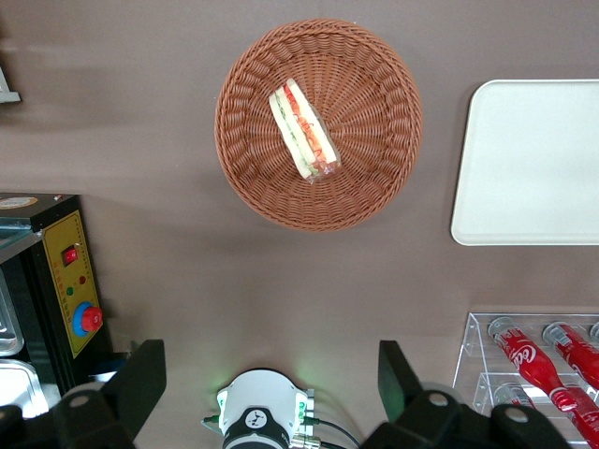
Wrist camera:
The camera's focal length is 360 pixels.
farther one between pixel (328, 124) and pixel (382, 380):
pixel (328, 124)
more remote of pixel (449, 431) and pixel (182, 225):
pixel (182, 225)
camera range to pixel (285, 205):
581 millimetres
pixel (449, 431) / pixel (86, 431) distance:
92 millimetres
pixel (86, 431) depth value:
89 millimetres
